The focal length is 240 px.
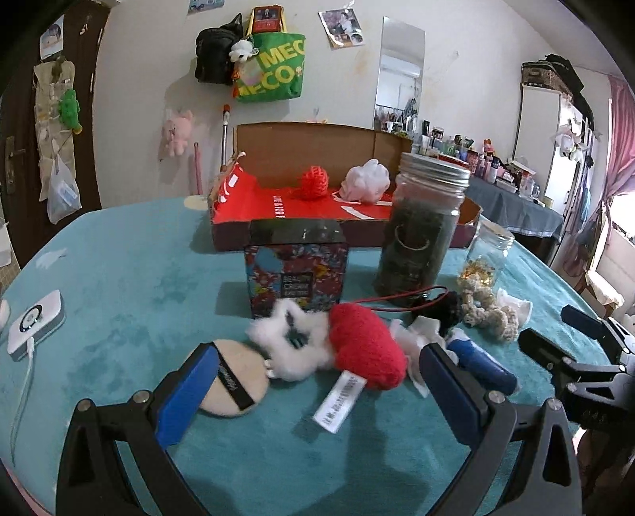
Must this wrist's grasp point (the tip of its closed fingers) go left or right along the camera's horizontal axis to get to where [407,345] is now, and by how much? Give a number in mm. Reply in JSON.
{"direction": "right", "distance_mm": 59}

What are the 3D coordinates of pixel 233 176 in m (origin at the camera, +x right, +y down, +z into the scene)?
(-0.146, -0.171, 0.377)

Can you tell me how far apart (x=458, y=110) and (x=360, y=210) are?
60.18 inches

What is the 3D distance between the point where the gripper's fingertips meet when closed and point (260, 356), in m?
0.043

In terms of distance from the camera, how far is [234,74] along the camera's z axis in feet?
2.542

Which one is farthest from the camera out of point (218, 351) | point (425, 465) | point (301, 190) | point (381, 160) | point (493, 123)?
point (493, 123)

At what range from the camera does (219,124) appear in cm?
104.1

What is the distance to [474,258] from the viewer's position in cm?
21.9

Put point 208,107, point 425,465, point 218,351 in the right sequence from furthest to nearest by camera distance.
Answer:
1. point 208,107
2. point 218,351
3. point 425,465

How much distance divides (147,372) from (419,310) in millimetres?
206

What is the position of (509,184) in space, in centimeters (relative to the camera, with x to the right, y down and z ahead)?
(110.6, -52.6, 101.3)

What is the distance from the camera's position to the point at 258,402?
125 mm

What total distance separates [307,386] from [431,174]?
16.3cm

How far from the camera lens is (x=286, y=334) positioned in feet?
0.506

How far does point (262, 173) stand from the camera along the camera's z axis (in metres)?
0.449

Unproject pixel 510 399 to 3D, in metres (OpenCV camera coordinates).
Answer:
(0.145, 0.093, 0.123)

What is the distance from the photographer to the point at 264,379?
13.2cm

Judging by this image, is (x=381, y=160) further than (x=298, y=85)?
No

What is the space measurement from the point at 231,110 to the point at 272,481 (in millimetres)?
1416

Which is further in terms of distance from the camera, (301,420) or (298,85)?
(298,85)

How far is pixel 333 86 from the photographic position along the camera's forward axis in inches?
40.54

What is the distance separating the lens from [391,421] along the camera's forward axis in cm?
12.0

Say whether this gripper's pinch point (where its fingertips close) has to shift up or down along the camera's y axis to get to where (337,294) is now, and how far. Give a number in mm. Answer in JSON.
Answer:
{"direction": "up", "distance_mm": 21}

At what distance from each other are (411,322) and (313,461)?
13.5cm

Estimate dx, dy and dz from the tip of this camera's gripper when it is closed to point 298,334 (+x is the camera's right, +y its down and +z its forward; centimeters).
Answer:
(-1.3, 0.5, 3.1)

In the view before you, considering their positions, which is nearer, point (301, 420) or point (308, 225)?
point (301, 420)

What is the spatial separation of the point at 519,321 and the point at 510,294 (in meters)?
0.065
